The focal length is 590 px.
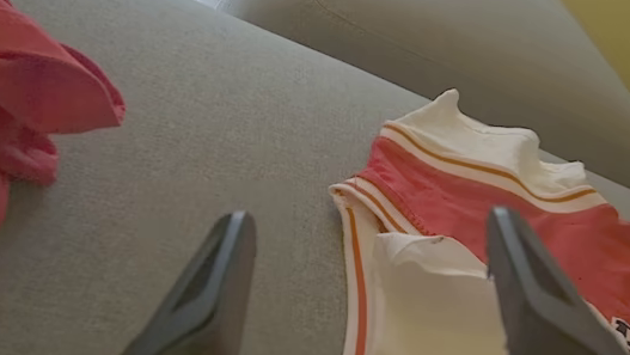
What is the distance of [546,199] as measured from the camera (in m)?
0.36

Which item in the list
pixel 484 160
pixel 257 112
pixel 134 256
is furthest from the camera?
pixel 484 160

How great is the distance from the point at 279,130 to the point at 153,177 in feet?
0.26

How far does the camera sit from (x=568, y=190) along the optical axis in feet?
1.23

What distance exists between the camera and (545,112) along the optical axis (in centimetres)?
65.4

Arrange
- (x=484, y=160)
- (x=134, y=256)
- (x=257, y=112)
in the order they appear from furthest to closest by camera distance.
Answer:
(x=484, y=160), (x=257, y=112), (x=134, y=256)

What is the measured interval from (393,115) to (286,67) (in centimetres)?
7.4

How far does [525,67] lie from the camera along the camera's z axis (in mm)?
655

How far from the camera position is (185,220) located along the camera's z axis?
236 millimetres

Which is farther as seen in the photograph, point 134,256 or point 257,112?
point 257,112

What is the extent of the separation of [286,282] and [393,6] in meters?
0.45

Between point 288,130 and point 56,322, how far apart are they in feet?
0.50

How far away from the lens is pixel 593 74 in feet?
2.45

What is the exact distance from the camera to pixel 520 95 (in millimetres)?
641

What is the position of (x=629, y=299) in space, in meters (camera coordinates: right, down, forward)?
(0.178, 0.070, 0.323)

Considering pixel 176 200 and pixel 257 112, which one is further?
pixel 257 112

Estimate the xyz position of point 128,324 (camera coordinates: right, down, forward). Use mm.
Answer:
(-59, 47, 197)

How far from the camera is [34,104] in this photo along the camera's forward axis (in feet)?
0.60

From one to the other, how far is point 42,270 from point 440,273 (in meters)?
0.16

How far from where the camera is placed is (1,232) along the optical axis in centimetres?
20.2

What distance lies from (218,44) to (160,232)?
0.512ft

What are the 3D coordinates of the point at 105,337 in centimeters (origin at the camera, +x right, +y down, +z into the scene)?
(-6.4, 4.9, 19.0)
